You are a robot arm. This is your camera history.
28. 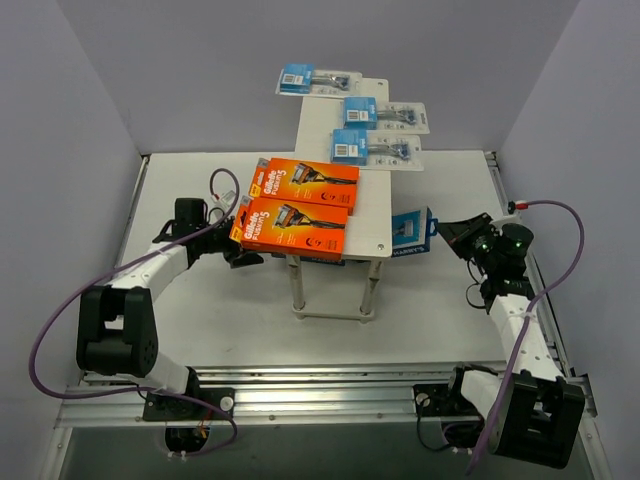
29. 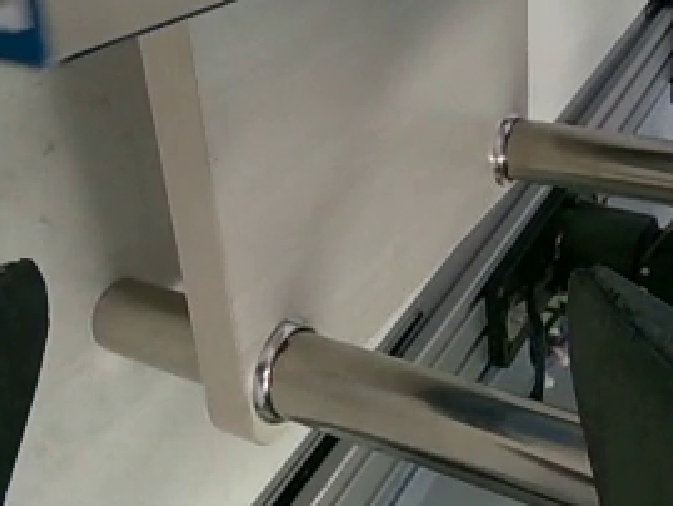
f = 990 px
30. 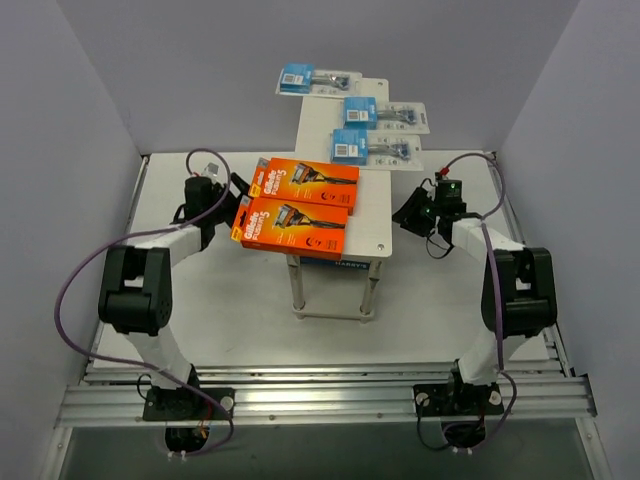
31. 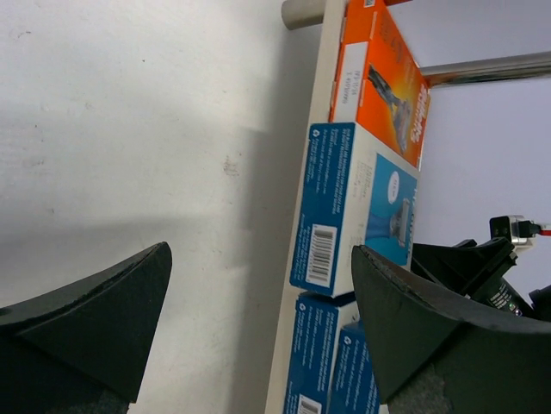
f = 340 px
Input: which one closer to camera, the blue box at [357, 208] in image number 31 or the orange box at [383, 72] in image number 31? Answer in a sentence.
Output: The blue box is in front.
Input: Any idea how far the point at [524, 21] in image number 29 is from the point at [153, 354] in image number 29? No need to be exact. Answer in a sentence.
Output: I'd say 194 mm.
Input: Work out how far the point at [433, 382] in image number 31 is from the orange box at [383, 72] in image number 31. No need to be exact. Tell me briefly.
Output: roughly 247 mm
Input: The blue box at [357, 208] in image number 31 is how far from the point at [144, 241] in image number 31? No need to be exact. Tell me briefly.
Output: Estimated: 141 mm.
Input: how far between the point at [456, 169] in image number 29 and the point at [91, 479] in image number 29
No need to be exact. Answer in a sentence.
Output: I get 162 mm.
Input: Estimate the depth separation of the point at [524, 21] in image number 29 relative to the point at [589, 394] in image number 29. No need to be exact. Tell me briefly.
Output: Roughly 239 mm farther from the camera.
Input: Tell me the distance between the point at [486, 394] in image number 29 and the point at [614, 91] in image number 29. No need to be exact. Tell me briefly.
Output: Around 537 mm.
